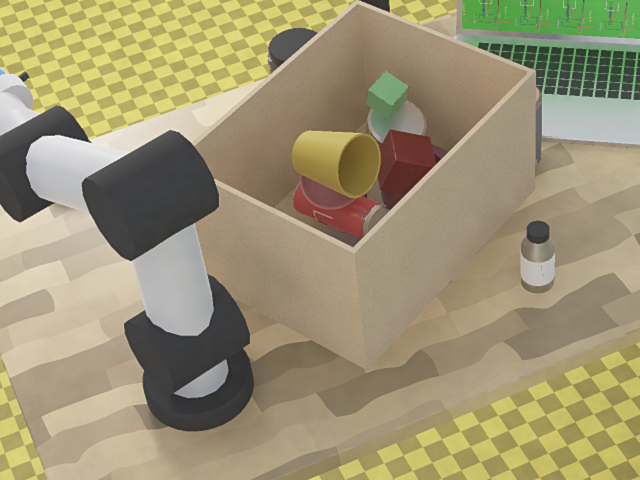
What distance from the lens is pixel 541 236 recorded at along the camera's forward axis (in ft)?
6.597

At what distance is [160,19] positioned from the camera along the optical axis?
3.948 m

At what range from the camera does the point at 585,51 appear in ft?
7.871

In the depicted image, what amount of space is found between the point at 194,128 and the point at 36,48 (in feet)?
5.415

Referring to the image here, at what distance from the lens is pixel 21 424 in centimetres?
306.7

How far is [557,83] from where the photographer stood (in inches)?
92.68

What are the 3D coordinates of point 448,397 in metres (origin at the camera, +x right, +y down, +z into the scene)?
(0.163, 0.200, 1.969)

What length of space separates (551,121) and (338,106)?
0.318 meters

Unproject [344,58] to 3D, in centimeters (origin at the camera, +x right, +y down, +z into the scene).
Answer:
(3.5, -26.1, 222.7)

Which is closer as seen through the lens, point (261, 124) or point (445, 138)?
point (261, 124)

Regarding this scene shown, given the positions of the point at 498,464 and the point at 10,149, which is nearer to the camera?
the point at 10,149

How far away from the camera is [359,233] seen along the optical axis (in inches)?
81.40

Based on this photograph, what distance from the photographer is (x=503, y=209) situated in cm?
215.5

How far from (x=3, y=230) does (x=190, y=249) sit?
1.809 feet

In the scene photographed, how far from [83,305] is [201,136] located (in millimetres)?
304

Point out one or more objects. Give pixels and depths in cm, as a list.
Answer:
- block [387,95]: 216.8 cm
- laptop [569,61]: 238.6 cm

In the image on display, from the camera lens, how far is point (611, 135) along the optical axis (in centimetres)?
226.2

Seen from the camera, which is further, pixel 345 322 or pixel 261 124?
pixel 261 124
